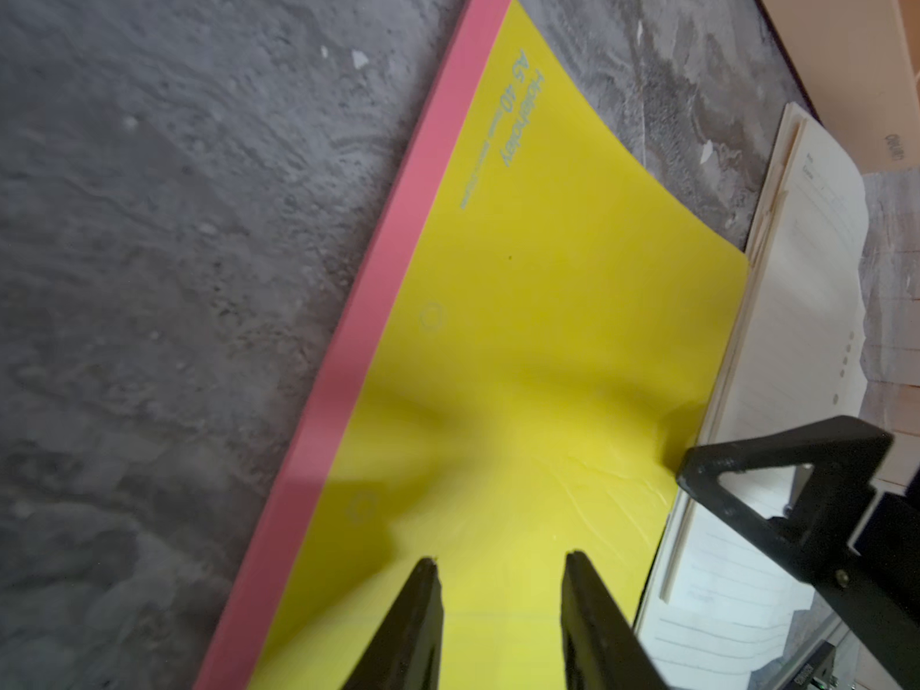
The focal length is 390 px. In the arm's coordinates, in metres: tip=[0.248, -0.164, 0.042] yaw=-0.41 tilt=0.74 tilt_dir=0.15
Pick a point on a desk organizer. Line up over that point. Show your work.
Desk organizer: at (849, 93)
Going straight down, the gripper lands at: (451, 525)
Gap right in the image ≈ 0.242 m
Gap up in the image ≈ 0.168 m
Image right, in the arm's axes = (cos(yaw), sin(yaw)) = (cos(-0.41), sin(-0.41)) = (0.917, -0.399)
Image up, in the arm's axes = (-sin(yaw), cos(yaw)) = (0.399, 0.917)
Move = gap right · image right + gap up · image up = 0.242 · (0.917, -0.399) + 0.168 · (0.399, 0.917) = (0.289, 0.057) m
New position = tip + move = (0.248, -0.164) + (0.289, 0.057) = (0.537, -0.107) m
Distance to move = √(0.289² + 0.057²) = 0.295 m
Lined up before the move (within 0.02 m)? 0.295 ≥ 0.02, so no
